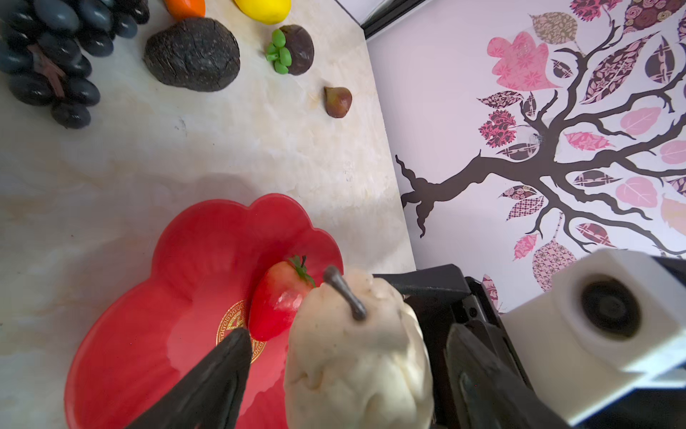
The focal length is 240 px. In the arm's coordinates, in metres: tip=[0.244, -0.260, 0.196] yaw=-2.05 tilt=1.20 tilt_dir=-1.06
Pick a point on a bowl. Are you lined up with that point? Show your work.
Bowl: pixel (148, 316)
Where the gripper would land if it went straight down: (164, 331)
Error right in the picture ~ -0.018 m
Error up in the picture ~ 0.010 m
Picture right, in the arm's axes = (cos(yaw), sin(yaw)) = (cos(-2.05), sin(-2.05)) = (-0.461, -0.887)
Picture up, in the arm's axes = (-sin(yaw), cos(yaw)) = (0.887, -0.461)
Move = error right * picture right + error up * picture up = -0.018 * (-0.461, -0.887) + 0.010 * (0.887, -0.461) = (0.017, 0.011) m
New position = tip + move = (0.244, -0.260) + (0.017, 0.011) = (0.261, -0.249) m
Length of the move = sqrt(0.017**2 + 0.011**2) = 0.02025 m
Lined up (within 0.02 m)? 0.02025 >= 0.02, so no
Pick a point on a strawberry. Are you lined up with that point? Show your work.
Strawberry: pixel (278, 300)
Where the gripper would land if it went straight down: (164, 331)
Error right in the picture ~ 0.081 m
Error up in the picture ~ 0.024 m
Picture right, in the arm's axes = (cos(yaw), sin(yaw)) = (cos(-2.05), sin(-2.05)) = (-0.461, -0.887)
Picture up, in the arm's axes = (-sin(yaw), cos(yaw)) = (0.887, -0.461)
Move = error right * picture right + error up * picture up = 0.081 * (-0.461, -0.887) + 0.024 * (0.887, -0.461) = (-0.016, -0.083) m
New position = tip + move = (0.244, -0.260) + (-0.016, -0.083) = (0.228, -0.343) m
Length of the move = sqrt((-0.016)**2 + (-0.083)**2) = 0.085 m
Lined up (within 0.02 m)? 0.085 >= 0.02, so no
